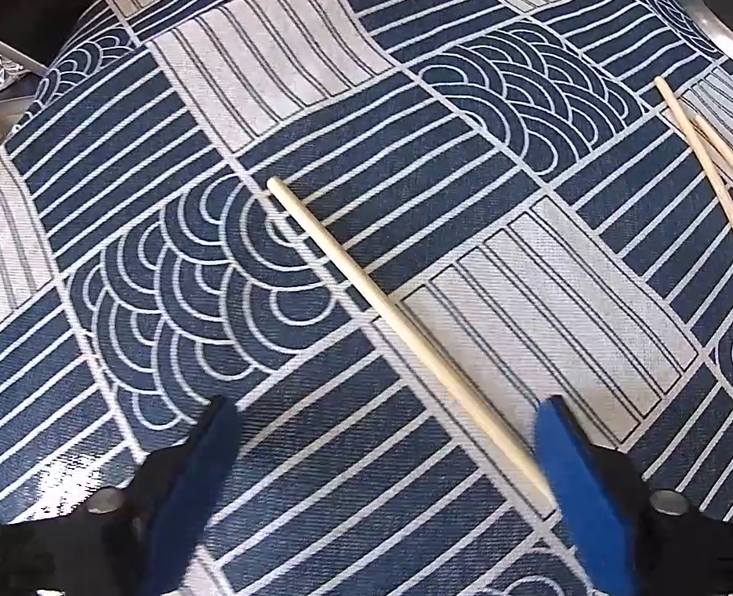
[INFO] nearer to lens (the spot at pixel column 387, row 413 / the spot at pixel column 183, row 142): The spot at pixel column 387, row 413.
[INFO] camera-to-spot at pixel column 209, row 75 distance: 6.5 inches.
[INFO] sensor-to-spot at pixel column 292, row 247 distance: 5.7 inches.
